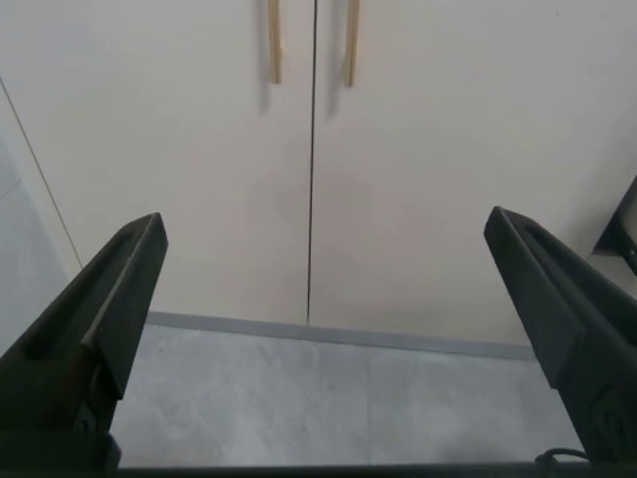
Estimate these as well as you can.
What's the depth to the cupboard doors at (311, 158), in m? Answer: 0.544 m
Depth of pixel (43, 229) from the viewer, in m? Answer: 0.616 m
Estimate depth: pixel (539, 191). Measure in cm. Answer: 56.6 cm
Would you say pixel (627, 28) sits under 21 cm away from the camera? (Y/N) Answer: N
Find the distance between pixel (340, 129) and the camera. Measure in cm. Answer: 51.9 cm
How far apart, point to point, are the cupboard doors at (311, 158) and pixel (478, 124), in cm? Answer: 19.9 cm
